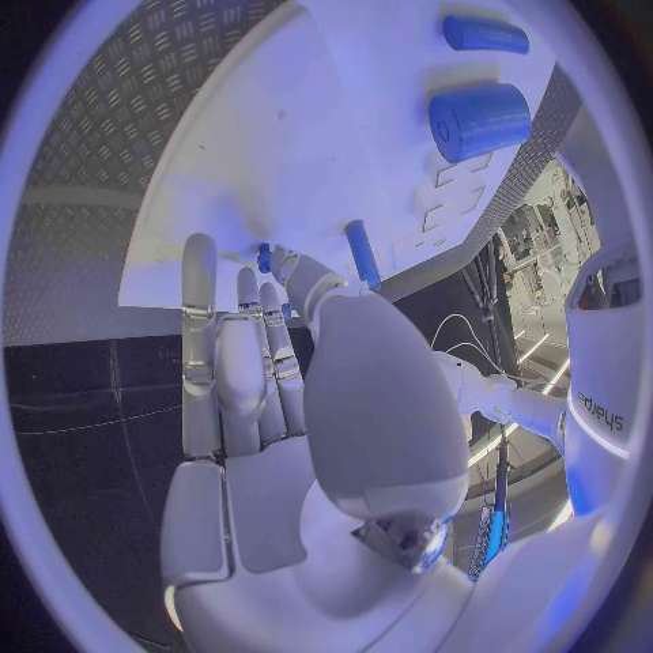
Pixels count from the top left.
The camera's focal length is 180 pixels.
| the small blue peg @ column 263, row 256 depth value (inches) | 4.8 |
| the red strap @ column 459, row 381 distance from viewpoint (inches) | Not in the image. |
